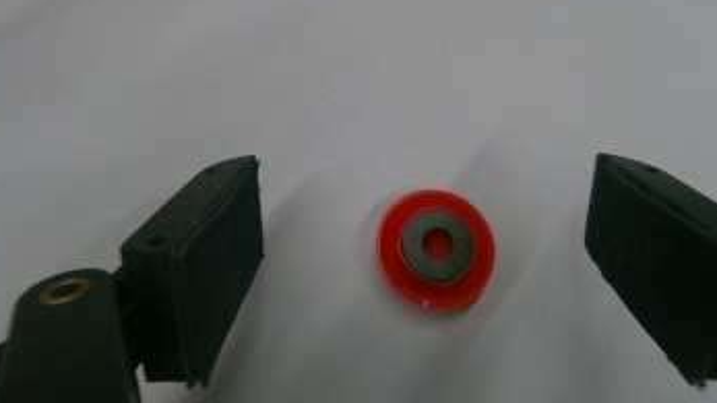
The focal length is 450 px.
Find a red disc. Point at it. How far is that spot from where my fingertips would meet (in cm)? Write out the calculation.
Where the fingertips would meet: at (416, 185), depth ≈ 11.4 cm
Red disc: at (437, 294), depth ≈ 10.5 cm
Forward = object depth - fingertip depth = 10.5 - 11.4 = -0.9 cm
Right of the fingertips ≈ 0.4 cm
Down from the fingertips ≈ 2.5 cm
Straight-line distance = √(forward² + right² + down²) = √((-0.9)² + 0.4² + 2.5²) = 2.7 cm
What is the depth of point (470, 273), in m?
0.11
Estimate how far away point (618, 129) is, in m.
0.14
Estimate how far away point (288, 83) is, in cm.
13.4
